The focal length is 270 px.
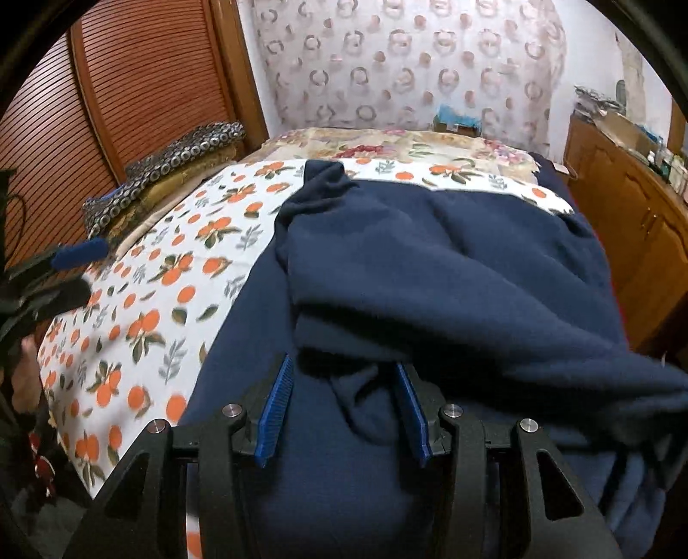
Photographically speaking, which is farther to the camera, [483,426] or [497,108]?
[497,108]

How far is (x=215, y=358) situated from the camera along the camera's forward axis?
0.12m

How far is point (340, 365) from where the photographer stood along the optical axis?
113 mm

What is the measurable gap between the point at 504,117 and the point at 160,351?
6.442 ft

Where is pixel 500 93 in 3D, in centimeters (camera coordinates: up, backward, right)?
(125.3, -108.5, 99.8)

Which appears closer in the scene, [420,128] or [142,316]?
[142,316]

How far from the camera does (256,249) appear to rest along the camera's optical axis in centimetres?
21.5

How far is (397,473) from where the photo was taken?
0.281 ft

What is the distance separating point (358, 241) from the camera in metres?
0.14

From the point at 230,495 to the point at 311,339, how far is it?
75mm

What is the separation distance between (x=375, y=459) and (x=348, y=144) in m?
1.13

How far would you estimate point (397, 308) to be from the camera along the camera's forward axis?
101 millimetres

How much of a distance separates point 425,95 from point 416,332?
1.86 metres

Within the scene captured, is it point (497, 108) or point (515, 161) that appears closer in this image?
point (515, 161)

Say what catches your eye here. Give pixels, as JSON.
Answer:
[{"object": "slatted wooden doors", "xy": [151, 86]}]

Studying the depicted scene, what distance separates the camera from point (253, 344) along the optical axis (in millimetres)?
130

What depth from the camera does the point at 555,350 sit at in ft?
0.26

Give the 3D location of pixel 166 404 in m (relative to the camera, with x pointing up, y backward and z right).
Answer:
(-0.072, -0.133, -0.114)
